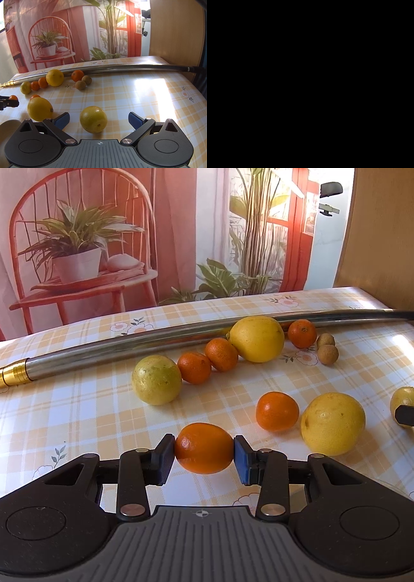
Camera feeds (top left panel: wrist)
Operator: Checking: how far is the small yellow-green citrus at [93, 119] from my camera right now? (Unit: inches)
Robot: 5.5 inches
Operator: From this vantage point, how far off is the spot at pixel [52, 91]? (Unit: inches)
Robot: 10.8 inches
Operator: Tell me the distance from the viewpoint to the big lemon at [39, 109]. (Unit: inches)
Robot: 6.4 inches
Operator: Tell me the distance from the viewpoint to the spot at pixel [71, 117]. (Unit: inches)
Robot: 7.7 inches
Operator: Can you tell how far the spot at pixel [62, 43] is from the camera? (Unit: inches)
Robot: 25.0 inches
